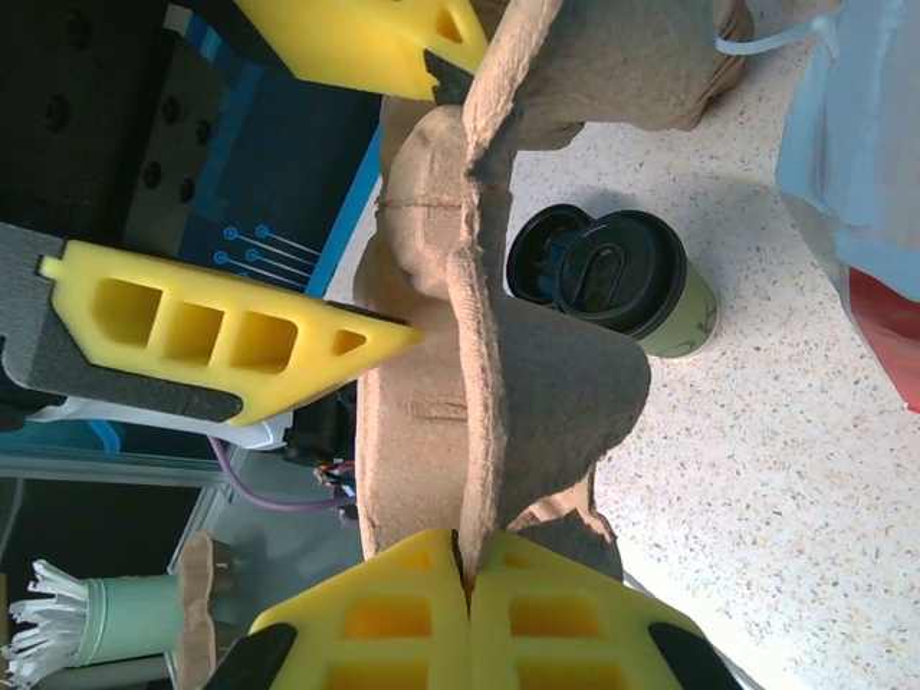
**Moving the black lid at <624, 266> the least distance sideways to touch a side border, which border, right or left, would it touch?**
right

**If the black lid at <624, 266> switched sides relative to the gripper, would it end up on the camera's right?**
no

